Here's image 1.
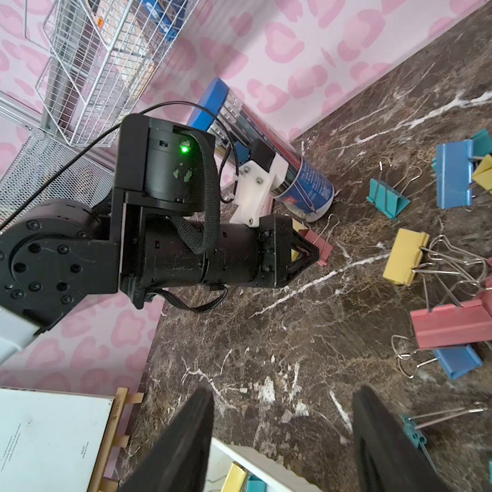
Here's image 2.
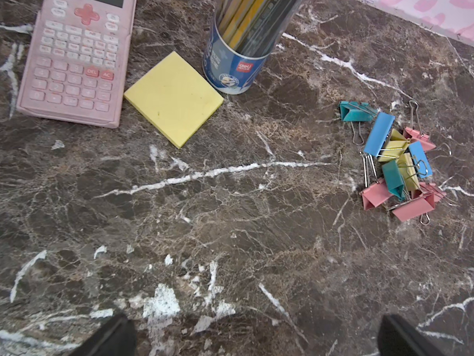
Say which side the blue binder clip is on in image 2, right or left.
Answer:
Right
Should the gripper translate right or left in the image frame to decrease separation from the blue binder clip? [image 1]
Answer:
Right
